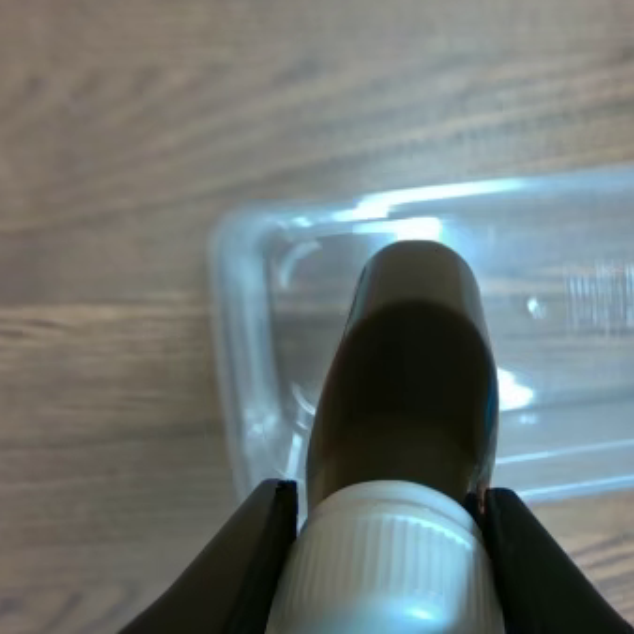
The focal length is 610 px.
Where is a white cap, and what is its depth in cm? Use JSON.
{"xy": [389, 565], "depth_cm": 6.9}
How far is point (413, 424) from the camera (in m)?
0.09
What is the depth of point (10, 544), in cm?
33.3
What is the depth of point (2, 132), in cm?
31.7
